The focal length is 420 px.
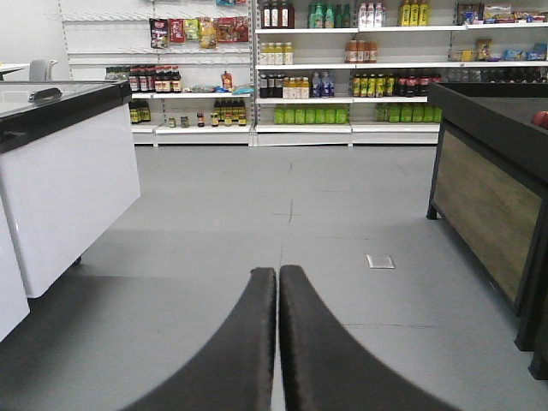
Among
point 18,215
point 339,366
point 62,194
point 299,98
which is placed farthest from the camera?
point 299,98

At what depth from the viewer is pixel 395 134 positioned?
12.732 feet

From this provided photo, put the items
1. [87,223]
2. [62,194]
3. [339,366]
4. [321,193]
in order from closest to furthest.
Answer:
[339,366]
[62,194]
[87,223]
[321,193]

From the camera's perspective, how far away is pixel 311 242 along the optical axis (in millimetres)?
2193

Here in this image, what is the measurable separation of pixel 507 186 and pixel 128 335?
1.474 meters

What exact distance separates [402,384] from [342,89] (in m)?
4.240

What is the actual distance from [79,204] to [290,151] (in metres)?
2.538

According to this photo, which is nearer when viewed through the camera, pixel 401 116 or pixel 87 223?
pixel 87 223

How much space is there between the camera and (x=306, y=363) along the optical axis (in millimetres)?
72

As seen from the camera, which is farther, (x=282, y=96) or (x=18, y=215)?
(x=282, y=96)

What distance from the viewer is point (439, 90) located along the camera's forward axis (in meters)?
2.067

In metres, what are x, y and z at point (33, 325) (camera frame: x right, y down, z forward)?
(-0.901, 0.507, 1.612)

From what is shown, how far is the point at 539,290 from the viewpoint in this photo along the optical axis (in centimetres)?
135.8

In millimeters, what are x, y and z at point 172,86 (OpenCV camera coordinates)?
(-933, -987, 3960)

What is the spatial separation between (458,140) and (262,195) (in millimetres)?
1267

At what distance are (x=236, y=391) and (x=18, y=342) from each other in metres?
1.798

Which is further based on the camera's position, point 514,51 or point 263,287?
point 514,51

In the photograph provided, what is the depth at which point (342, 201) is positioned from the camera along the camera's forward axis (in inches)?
106.19

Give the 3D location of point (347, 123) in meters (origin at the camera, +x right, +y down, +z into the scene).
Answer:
(0.717, -0.657, 4.084)

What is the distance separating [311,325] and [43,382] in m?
1.578

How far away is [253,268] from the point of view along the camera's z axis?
6.438 ft

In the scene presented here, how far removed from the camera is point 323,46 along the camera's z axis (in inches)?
157.91

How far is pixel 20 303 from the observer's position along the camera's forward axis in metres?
1.127
